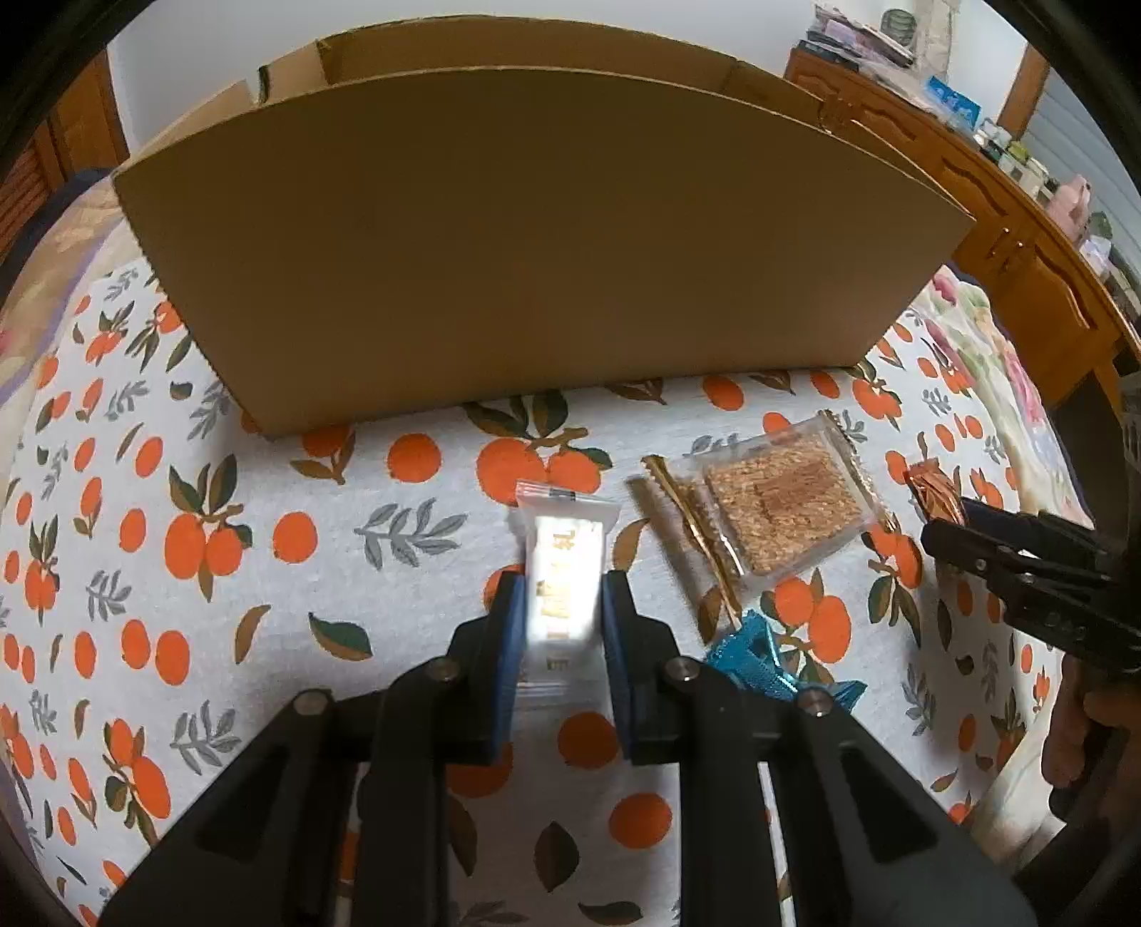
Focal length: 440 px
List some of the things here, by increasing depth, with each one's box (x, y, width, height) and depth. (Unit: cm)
brown cardboard box: [115, 16, 856, 419], 8.4 cm
blue package: [705, 610, 161, 102], 12.3 cm
clear packaged brown snack: [643, 412, 245, 213], 14.2 cm

